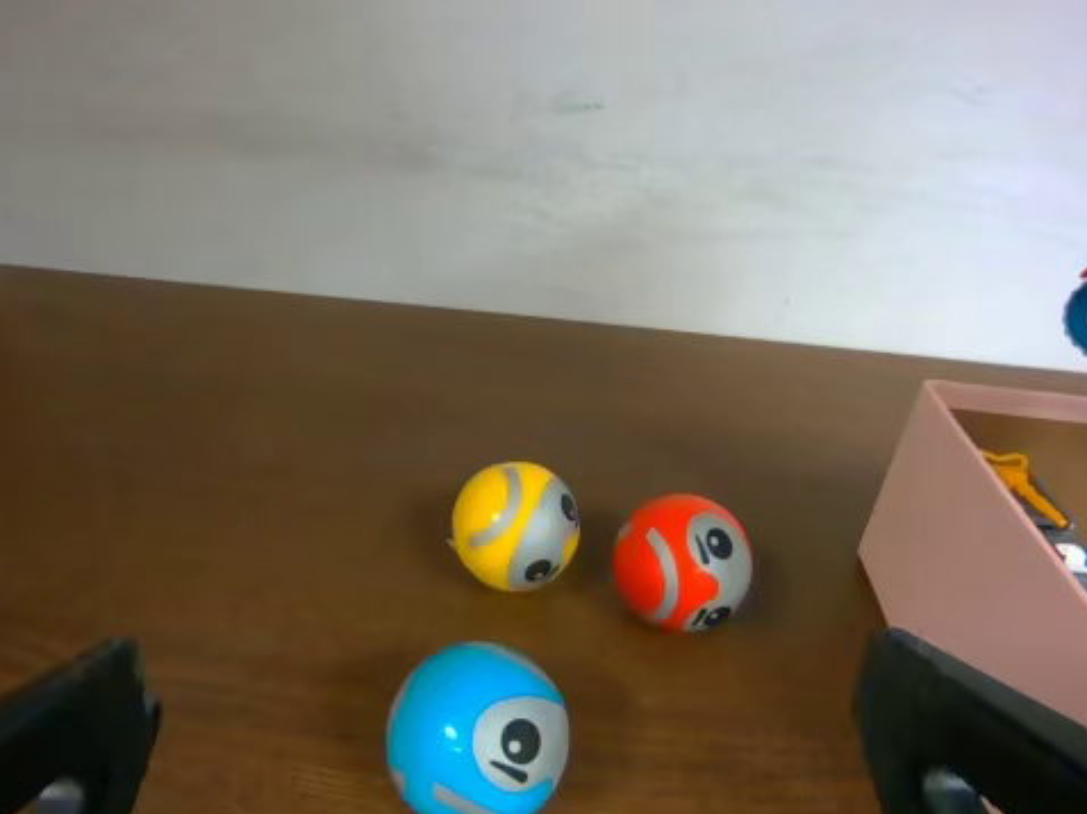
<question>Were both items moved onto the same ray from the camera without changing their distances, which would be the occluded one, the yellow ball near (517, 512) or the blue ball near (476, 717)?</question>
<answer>the yellow ball</answer>
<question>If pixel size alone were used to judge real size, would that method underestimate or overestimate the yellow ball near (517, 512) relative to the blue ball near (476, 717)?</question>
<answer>underestimate</answer>
